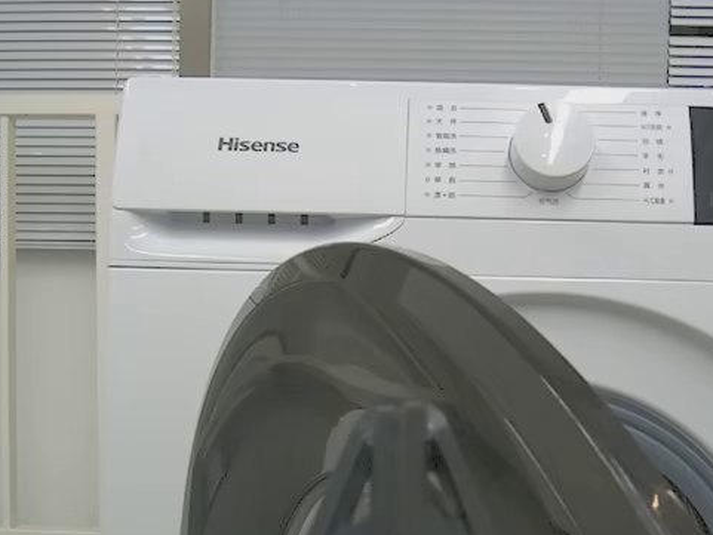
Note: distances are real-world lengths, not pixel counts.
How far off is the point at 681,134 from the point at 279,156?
0.25 meters

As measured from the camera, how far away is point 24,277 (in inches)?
46.58

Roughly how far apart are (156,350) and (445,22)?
85.8cm

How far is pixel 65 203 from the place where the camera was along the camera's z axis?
1.16 m

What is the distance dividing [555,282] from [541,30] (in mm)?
808

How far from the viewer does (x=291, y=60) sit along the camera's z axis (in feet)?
3.89

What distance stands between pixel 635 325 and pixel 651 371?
32 millimetres

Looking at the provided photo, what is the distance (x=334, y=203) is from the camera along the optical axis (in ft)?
1.52

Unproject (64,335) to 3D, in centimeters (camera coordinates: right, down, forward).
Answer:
(-46.2, 11.0, 118.4)

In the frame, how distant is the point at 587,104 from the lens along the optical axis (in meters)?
0.45

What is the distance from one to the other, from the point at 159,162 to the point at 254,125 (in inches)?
2.53

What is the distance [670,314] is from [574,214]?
88 millimetres

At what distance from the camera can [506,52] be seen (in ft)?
3.77

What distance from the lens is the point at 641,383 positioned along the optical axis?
0.46 metres

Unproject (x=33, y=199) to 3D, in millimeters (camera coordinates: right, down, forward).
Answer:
(-499, -103, 1166)

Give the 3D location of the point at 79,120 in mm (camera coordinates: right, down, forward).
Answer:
(-427, -224, 1163)

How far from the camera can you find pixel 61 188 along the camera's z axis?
116.4cm

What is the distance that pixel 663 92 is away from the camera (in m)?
0.45

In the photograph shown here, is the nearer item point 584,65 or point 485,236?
point 485,236
